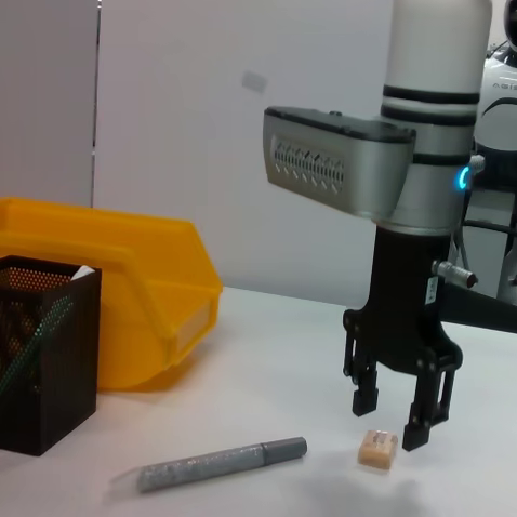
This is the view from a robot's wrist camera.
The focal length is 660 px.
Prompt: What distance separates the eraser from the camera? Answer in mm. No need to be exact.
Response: roughly 456 mm

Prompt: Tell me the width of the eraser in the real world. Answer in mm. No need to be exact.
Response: roughly 25 mm

